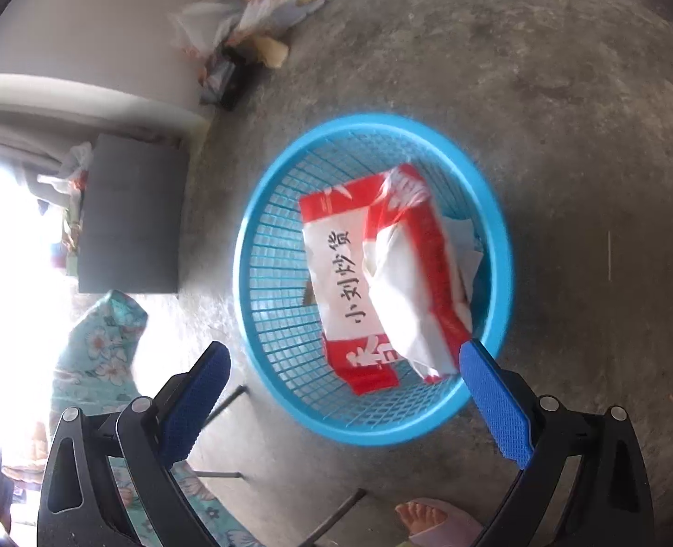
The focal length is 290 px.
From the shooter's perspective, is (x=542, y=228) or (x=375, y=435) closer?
(x=375, y=435)

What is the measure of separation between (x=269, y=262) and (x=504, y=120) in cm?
36.7

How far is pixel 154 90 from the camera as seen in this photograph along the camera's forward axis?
675 mm

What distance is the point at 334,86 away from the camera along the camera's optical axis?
0.497 meters

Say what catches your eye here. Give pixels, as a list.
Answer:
- blue mesh basket (264, 203)
- floral quilt (102, 341)

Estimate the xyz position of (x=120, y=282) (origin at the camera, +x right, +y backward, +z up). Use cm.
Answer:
(-74.1, -77.2, -3.3)

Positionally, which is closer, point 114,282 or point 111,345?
point 111,345

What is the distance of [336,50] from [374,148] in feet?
1.569

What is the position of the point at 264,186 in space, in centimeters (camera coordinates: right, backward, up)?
(-7.4, -27.6, 8.9)

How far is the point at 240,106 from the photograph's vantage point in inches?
28.87

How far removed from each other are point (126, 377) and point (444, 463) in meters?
0.555

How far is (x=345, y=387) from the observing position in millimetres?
262

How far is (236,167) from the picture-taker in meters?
0.703

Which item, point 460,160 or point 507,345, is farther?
point 507,345

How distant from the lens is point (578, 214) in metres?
0.251

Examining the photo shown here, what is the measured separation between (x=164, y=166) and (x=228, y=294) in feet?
2.006

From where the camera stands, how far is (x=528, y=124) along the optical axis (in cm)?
28.2

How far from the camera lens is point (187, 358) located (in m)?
0.887
